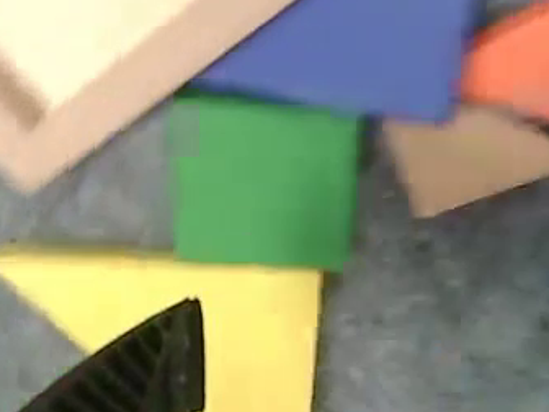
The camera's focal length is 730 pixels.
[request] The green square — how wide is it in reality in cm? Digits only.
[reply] 3.7
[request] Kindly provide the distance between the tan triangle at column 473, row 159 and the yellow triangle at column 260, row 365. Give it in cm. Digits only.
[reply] 6.6
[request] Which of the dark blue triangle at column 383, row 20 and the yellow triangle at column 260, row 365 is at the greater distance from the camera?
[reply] yellow triangle
